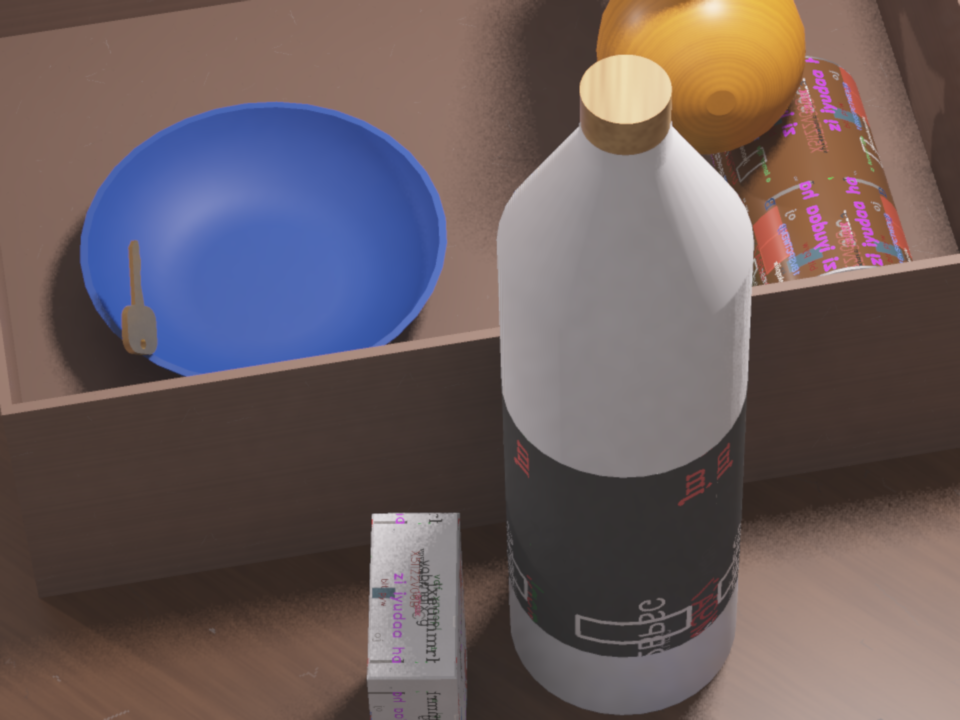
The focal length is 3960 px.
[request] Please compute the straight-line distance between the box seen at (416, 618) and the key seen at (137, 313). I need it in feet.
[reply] approx. 0.7 ft
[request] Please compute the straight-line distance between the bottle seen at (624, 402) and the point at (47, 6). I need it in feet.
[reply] approx. 1.5 ft
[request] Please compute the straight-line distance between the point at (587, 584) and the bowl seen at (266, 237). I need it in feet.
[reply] approx. 0.9 ft
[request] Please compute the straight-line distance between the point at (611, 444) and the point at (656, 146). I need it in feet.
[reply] approx. 0.4 ft
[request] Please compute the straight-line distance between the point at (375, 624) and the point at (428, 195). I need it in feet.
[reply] approx. 0.9 ft
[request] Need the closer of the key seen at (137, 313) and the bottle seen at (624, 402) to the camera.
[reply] the bottle
